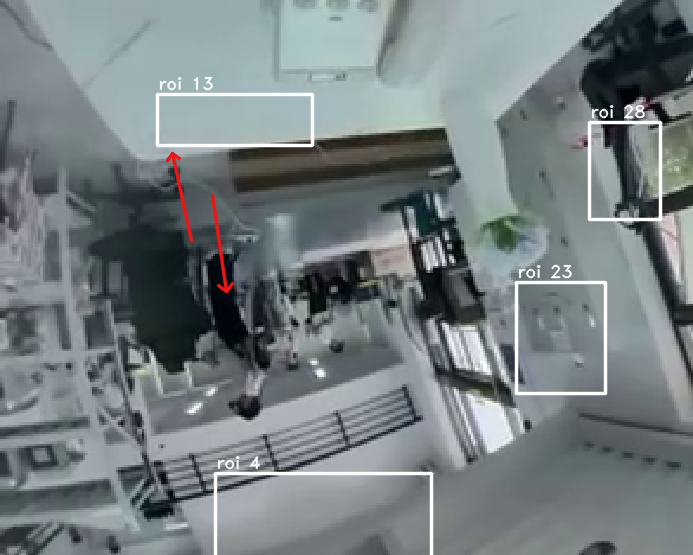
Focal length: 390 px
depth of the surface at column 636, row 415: 9 feet.
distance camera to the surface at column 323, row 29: 1 foot.
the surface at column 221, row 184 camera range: 10 feet.
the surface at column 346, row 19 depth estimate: 1 foot.
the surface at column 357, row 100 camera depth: 2 feet.
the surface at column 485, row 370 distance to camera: 16 feet.
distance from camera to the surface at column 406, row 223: 13 feet.
